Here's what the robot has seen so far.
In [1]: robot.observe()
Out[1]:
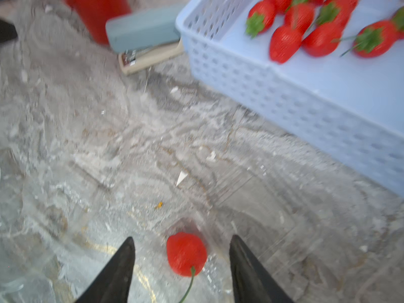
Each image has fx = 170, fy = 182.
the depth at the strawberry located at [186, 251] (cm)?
approximately 17.1 cm
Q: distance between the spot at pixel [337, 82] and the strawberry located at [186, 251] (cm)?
approximately 29.0 cm
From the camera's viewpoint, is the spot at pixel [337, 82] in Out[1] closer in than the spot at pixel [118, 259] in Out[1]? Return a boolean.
false
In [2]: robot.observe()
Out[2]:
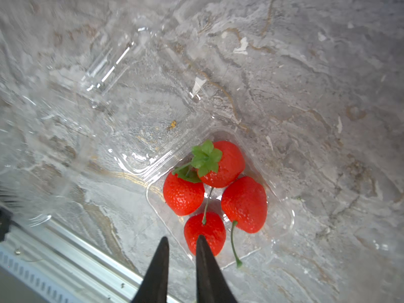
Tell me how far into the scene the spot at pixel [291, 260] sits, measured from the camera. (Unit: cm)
approximately 18.2 cm
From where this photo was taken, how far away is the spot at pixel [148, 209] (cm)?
approximately 19.3 cm
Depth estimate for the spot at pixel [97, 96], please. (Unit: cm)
approximately 18.0 cm
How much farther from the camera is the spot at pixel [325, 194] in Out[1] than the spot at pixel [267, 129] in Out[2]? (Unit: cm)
5.2 cm
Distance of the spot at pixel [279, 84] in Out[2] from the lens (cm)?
approximately 15.8 cm
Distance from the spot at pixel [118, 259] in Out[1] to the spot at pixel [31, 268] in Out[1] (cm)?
approximately 24.1 cm
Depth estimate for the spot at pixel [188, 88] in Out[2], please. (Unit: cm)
approximately 16.7 cm
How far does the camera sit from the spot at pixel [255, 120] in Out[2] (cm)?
approximately 16.5 cm
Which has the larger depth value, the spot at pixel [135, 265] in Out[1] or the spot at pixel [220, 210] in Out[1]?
the spot at pixel [220, 210] in Out[1]
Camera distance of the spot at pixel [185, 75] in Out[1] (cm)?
approximately 28.0 cm
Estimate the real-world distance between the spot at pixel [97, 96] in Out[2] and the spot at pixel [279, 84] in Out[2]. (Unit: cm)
approximately 18.8 cm
